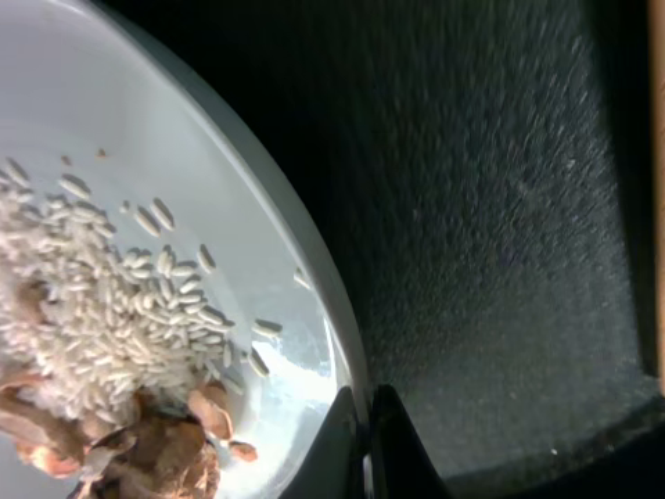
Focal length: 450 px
In terms of distance to the camera, between the point at 471,338 and the point at 370,438 the larger belongs to the point at 471,338.
Going straight from the point at 205,40 to the point at 471,338 covers 9.1 centimetres.
In camera coordinates, the point at 219,410 has a depth of 12.8 centimetres.
The estimated depth of the point at 495,104 from the camera is 8.5 centimetres.
